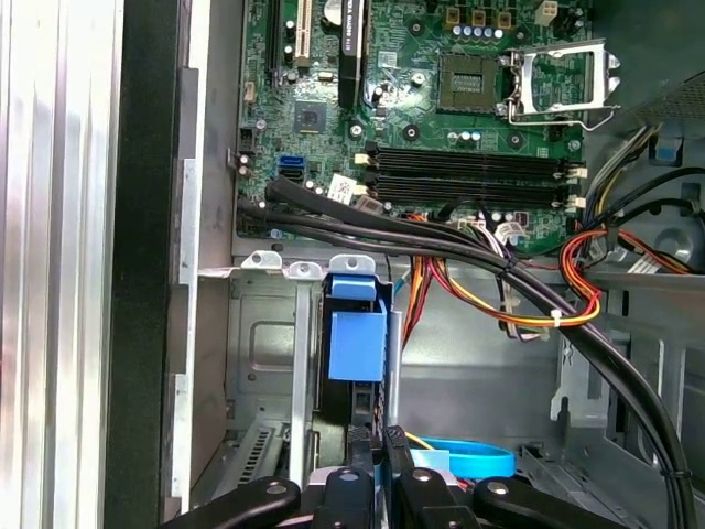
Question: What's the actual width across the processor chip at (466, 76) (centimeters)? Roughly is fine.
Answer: Approx. 4 cm.

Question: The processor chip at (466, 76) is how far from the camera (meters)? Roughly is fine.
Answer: Approx. 0.31 m.

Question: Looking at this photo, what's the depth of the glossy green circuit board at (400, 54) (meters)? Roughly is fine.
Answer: Approx. 0.31 m.

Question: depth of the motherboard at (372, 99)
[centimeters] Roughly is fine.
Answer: Approx. 30 cm.

